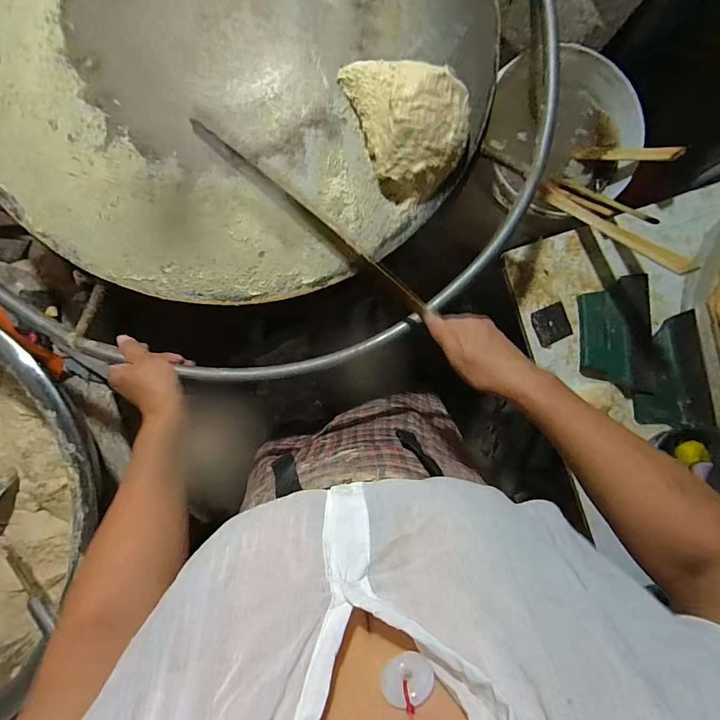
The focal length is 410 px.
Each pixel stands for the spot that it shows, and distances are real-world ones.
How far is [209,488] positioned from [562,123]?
1248mm

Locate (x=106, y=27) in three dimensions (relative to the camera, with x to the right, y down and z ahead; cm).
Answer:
(-28.5, -37.4, 46.6)

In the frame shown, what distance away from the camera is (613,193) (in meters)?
0.723

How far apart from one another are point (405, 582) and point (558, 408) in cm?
24.2

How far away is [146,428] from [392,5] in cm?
56.0

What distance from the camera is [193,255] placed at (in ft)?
1.567

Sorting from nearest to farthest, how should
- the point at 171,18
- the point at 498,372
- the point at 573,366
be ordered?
1. the point at 498,372
2. the point at 171,18
3. the point at 573,366

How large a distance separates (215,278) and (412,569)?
0.385 metres

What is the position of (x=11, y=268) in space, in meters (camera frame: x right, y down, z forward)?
(-0.547, -0.144, 0.651)

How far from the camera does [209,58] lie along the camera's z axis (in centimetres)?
46.8

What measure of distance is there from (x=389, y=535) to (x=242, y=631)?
3.47 inches

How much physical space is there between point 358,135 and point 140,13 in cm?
27.7

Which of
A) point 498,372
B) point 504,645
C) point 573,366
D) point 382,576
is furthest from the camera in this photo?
point 573,366

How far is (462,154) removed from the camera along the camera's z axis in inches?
18.76

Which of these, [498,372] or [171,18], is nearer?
[498,372]

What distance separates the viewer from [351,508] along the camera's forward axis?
0.257 metres

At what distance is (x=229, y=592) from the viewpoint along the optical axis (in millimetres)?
217

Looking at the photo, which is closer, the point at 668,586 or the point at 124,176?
the point at 668,586

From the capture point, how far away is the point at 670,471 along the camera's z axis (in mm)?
323

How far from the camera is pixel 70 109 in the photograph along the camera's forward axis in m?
0.466

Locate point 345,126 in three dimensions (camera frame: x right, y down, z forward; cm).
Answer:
(-1.7, -27.3, 48.5)

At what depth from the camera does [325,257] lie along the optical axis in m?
0.486

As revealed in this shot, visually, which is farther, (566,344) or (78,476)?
(566,344)
